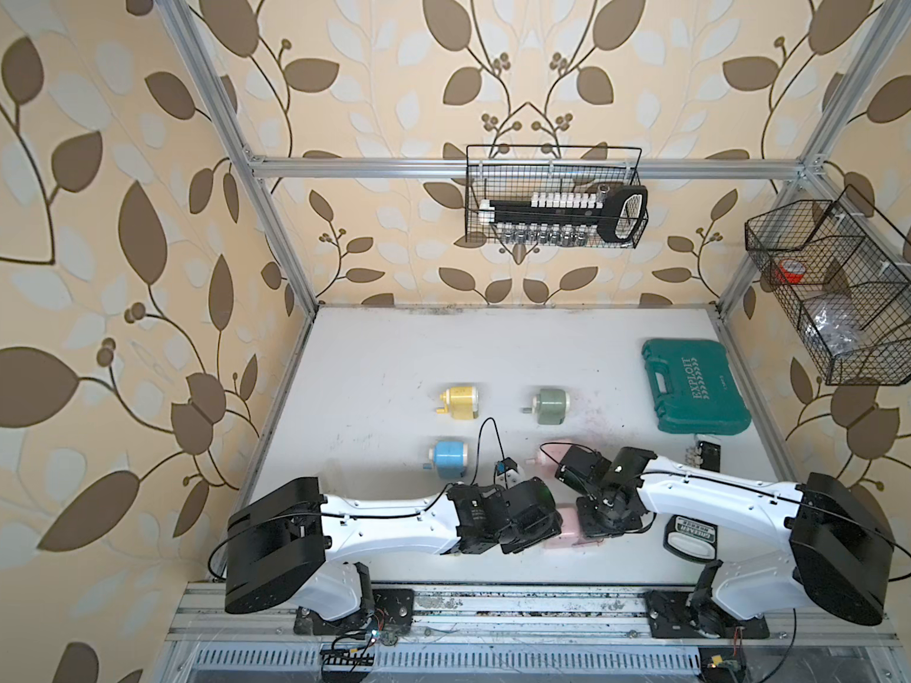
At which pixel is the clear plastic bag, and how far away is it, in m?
(824, 326), 0.715 m
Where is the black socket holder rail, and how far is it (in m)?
(619, 210), 0.847 m
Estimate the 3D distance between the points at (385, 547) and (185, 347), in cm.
56.7
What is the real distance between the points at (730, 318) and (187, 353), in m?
1.33
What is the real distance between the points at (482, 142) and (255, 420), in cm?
79.6
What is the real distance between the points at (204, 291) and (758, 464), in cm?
119.0
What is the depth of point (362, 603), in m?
0.63
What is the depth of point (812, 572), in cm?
43.4
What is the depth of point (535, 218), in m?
0.84
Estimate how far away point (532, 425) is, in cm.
99.0
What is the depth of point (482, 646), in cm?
72.5
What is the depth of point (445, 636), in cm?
73.6
